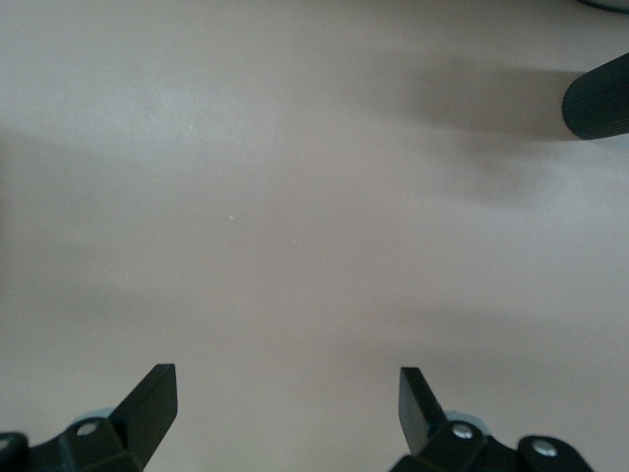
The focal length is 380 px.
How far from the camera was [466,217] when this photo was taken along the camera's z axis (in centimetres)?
56.7

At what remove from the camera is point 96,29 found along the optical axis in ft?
1.788

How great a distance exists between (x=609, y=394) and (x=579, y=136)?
40.6 centimetres

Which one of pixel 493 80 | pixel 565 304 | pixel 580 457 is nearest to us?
pixel 580 457

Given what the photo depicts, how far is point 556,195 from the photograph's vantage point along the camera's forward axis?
0.561 meters

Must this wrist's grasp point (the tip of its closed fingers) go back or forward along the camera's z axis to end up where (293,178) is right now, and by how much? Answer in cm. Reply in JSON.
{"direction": "forward", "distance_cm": 40.0}

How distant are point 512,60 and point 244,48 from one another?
0.385m

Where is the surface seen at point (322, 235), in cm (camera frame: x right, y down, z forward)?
(0.9, -0.3, 57.3)

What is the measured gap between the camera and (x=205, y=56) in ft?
1.793

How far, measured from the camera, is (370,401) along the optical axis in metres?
0.603

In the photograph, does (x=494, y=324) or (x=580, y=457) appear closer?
(x=580, y=457)

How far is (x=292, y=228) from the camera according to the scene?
572 millimetres

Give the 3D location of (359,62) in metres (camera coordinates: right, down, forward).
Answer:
(0.061, -0.251, 0.544)

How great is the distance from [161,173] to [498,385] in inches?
24.25

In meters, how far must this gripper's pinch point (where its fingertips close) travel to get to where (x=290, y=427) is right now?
0.512

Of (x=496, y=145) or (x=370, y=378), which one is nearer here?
(x=496, y=145)

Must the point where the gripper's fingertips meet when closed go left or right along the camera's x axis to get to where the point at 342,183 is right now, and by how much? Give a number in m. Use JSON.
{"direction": "right", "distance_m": 0.049}

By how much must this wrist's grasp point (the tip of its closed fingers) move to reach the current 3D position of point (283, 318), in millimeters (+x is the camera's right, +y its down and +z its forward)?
(-41, 65, 425)

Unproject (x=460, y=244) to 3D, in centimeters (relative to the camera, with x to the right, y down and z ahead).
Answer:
(21.6, 1.0, 57.1)

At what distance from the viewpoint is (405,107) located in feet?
1.804

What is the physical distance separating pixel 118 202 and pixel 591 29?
731 millimetres

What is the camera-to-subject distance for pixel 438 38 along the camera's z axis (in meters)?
0.538

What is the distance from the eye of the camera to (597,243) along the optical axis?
56.8 cm

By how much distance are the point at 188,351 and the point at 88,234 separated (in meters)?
0.237

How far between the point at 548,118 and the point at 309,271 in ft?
1.368

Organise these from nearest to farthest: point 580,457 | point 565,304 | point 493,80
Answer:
point 580,457 < point 493,80 < point 565,304

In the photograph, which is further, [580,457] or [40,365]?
[40,365]
